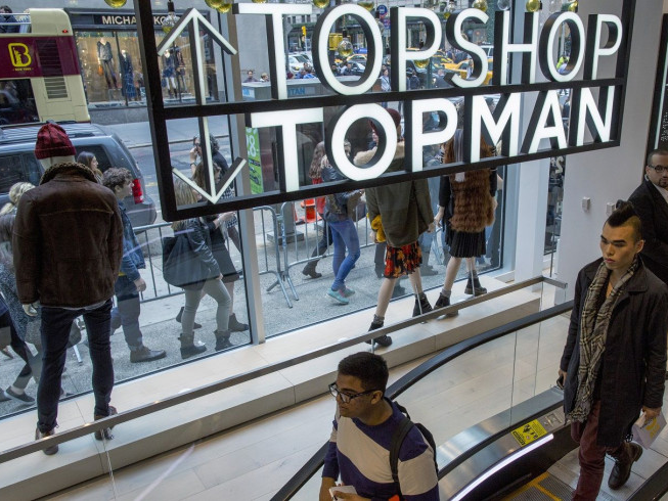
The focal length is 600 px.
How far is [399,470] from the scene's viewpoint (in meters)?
2.09

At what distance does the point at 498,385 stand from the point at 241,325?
2253 millimetres

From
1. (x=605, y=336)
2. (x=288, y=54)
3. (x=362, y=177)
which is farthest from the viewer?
(x=288, y=54)

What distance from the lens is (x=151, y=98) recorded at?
270 cm

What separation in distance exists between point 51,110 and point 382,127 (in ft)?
6.86

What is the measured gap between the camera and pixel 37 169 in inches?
158

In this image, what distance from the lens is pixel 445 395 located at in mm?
3663

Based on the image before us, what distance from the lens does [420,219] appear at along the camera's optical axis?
16.6 ft

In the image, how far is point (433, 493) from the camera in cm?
214

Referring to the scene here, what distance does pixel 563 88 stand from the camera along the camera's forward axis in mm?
4171

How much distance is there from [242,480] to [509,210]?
4.38 meters

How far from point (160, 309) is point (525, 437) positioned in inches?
115

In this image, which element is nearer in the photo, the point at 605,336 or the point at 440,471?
the point at 605,336

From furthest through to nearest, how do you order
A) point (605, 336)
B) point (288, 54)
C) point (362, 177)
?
point (288, 54) → point (362, 177) → point (605, 336)

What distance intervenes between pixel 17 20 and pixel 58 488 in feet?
9.40

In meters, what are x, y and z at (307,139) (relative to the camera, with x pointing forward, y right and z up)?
(5.35, -0.24, 0.99)

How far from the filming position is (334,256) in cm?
568

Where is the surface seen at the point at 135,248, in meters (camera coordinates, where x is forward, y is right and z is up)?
(4.42, -1.46, 0.01)

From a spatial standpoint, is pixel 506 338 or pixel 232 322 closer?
pixel 506 338

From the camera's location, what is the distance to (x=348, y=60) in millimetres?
4651

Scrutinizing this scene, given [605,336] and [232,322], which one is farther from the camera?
[232,322]

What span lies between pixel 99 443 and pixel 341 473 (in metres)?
2.17

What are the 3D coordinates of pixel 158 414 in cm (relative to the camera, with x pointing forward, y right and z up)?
(423, -124, -116)
